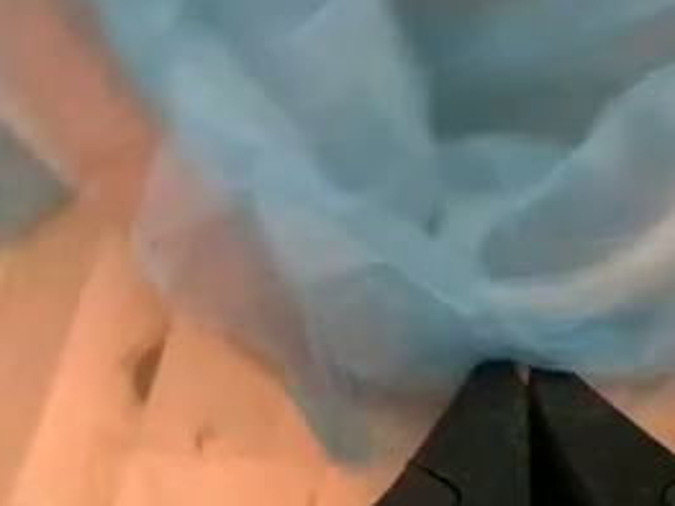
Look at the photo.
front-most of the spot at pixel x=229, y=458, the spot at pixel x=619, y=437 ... the spot at pixel x=619, y=437
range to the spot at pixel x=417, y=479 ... 72 millimetres
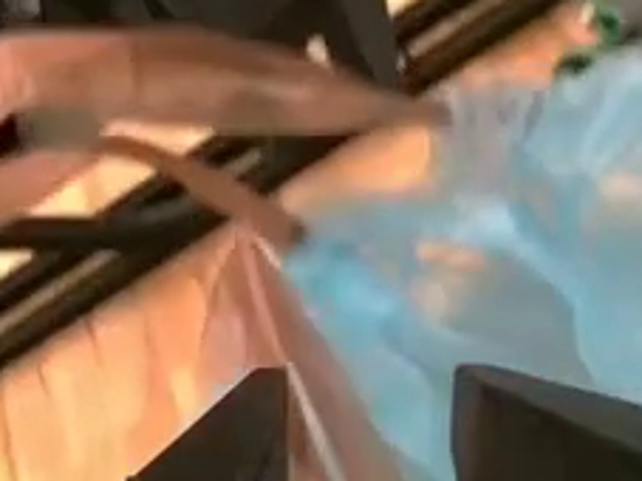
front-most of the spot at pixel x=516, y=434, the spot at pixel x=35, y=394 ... the spot at pixel x=516, y=434
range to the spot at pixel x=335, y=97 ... 176 millimetres
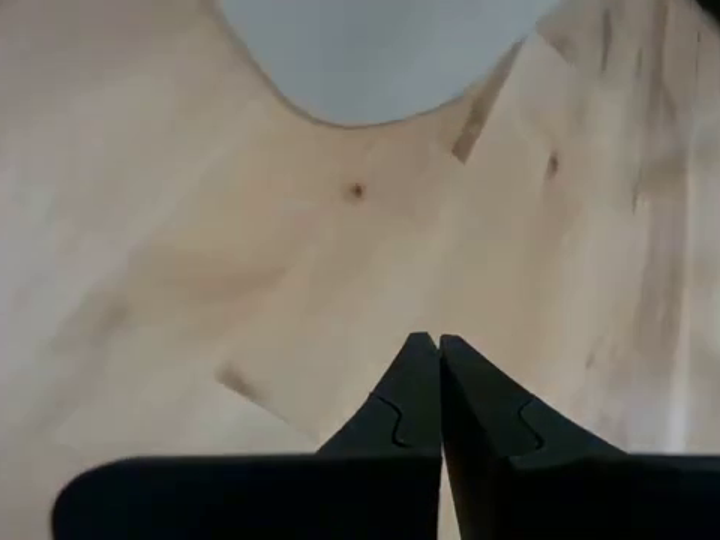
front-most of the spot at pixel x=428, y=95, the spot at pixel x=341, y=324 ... the spot at pixel x=341, y=324
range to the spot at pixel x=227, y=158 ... 181 millimetres
